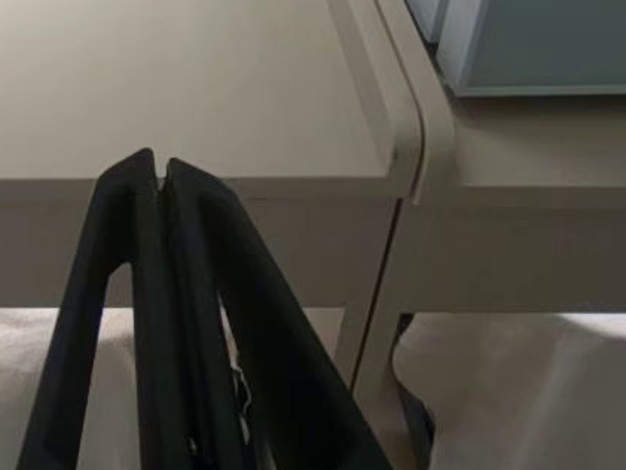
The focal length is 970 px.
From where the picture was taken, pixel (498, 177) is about fifty-three centimetres away.
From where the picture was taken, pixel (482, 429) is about ninety-two centimetres away.
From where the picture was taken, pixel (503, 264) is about fifty-seven centimetres away.
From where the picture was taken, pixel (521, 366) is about eighty-eight centimetres away.
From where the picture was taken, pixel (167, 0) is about sixty-two centimetres away.
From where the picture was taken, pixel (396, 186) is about fifty-two centimetres away.
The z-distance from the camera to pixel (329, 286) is fifty-eight centimetres.
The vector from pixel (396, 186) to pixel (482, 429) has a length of forty-six centimetres.
